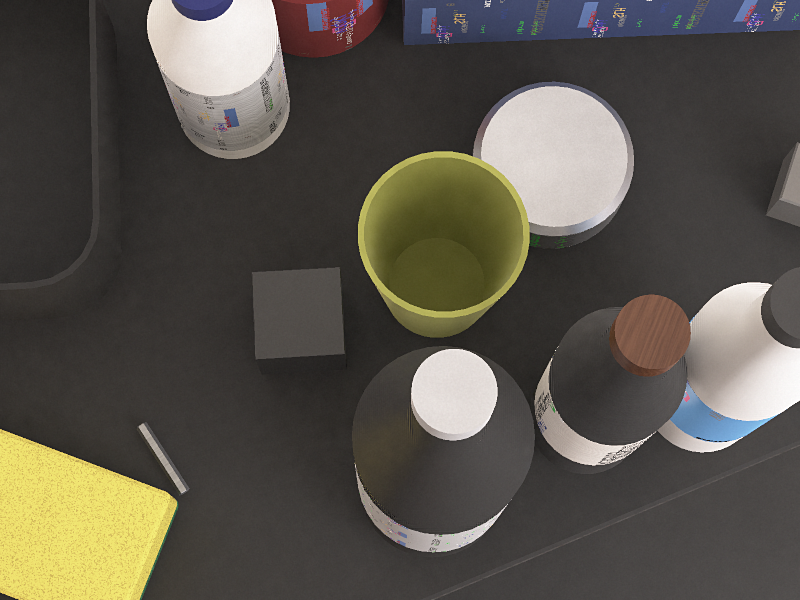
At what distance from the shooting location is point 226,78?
796 millimetres

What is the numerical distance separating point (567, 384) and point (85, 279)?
0.264 metres

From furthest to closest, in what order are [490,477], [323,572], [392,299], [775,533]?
[775,533]
[323,572]
[392,299]
[490,477]

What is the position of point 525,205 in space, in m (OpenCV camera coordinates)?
(0.065, -0.049, 0.875)

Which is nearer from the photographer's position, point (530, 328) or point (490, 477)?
point (490, 477)

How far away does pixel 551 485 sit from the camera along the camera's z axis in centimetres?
87.8

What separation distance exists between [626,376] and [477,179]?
16.7 cm

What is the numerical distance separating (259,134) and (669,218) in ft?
0.740

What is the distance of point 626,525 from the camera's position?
5.718 ft

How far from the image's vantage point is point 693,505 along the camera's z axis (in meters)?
1.748

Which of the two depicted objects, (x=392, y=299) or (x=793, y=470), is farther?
(x=793, y=470)

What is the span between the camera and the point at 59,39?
926mm

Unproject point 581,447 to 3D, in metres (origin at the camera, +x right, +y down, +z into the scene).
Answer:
(0.086, 0.070, 0.794)

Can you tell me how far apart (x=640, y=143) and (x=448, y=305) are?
14.0 centimetres

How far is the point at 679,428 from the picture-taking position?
2.770 ft

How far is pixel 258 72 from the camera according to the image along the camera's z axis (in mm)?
810

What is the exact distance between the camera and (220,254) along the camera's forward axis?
904 millimetres
